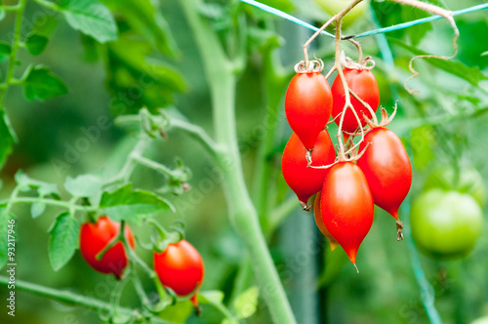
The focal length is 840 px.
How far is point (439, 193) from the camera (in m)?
0.742
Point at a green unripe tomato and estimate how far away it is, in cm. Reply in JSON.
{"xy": [445, 223], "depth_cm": 72.6}
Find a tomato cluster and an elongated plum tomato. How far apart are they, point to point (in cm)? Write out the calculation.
Tomato cluster: at (349, 165), depth ≈ 42.6 cm
Elongated plum tomato: at (346, 206), depth ≈ 42.2 cm
Offset in the image plane ≈ 2.1 cm
Depth offset = 42.6 - 42.2 = 0.4 cm
Distance = sqrt(offset in the image plane^2 + depth offset^2) = sqrt(2.1^2 + 0.4^2) = 2.1 cm
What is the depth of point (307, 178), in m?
0.436
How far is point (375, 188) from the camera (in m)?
0.434
